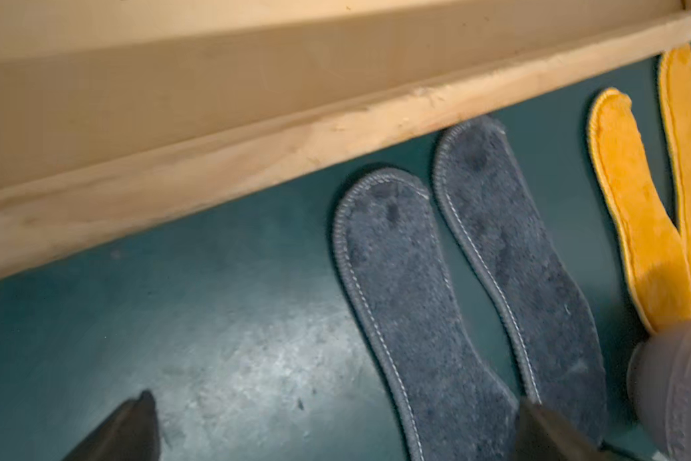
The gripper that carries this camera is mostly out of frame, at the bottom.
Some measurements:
Give the along-axis distance from the fingertip plane to the insole located at (479, 183).
159 millimetres

Is the insole located at (479, 183) rightward of where the gripper currently is? (Y/N)
Y

